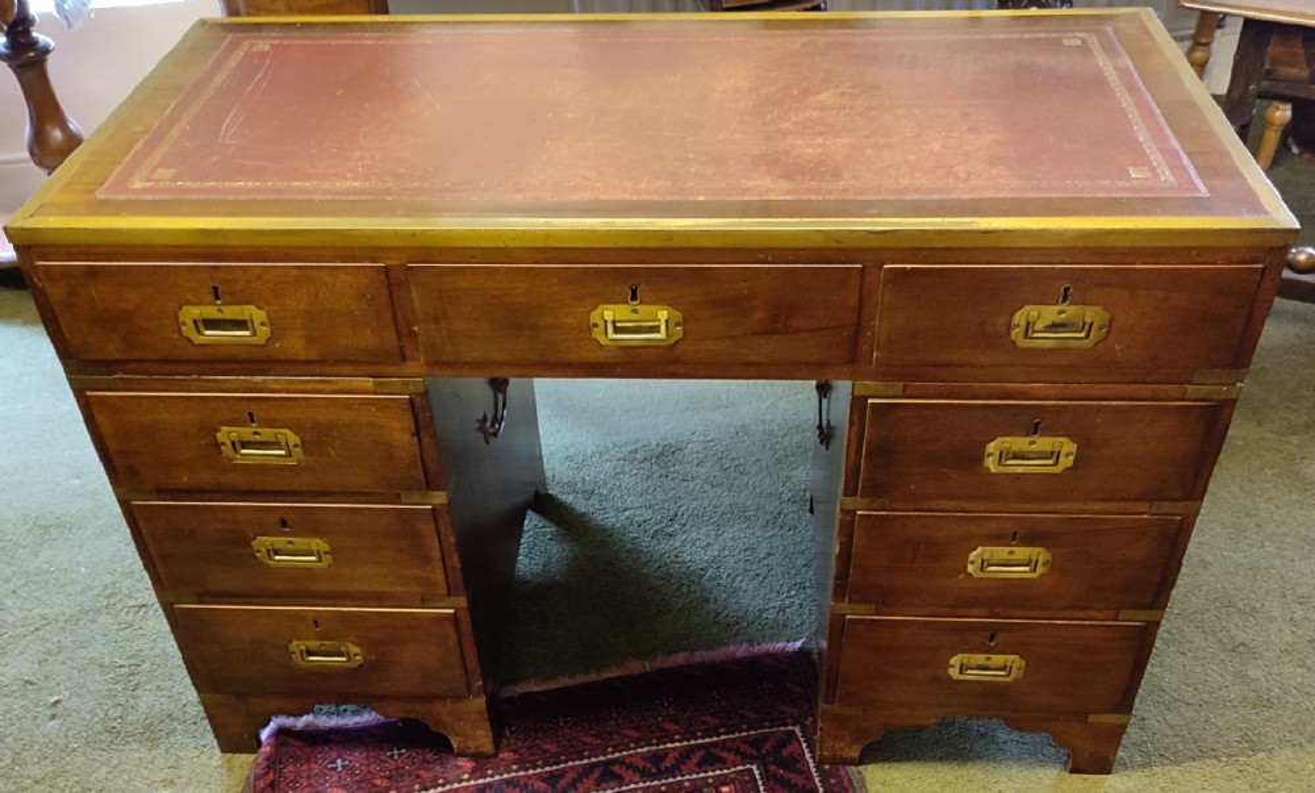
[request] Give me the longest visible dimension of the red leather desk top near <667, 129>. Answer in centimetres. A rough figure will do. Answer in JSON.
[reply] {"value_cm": 118}
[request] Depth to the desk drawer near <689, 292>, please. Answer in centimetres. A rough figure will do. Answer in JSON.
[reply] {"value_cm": 167}
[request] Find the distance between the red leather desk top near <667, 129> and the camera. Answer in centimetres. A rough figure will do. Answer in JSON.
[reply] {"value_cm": 180}
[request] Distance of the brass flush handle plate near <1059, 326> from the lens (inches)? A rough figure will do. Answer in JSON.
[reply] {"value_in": 66}
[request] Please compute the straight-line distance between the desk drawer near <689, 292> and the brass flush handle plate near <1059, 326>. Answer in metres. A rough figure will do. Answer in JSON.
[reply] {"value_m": 0.35}
